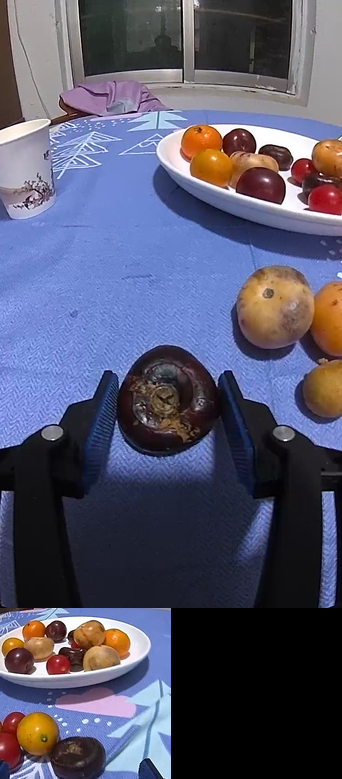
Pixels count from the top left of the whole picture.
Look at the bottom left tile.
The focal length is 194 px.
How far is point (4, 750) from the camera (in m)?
0.15
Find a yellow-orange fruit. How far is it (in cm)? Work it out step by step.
Pixel: (37, 734)
Edge pixels: (22, 718), (51, 748)
Apparent size = √((51 − 22)² + (748 − 718)²) = 42 px
Actual size ≈ 3.5 cm
Depth = focal length × actual size ÷ apparent size = 194 × 3.5 ÷ 42 = 16.2 cm
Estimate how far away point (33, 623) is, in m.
0.33
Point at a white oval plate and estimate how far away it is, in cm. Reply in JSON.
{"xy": [124, 667], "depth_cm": 20.9}
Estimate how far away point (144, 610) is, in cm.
52.2
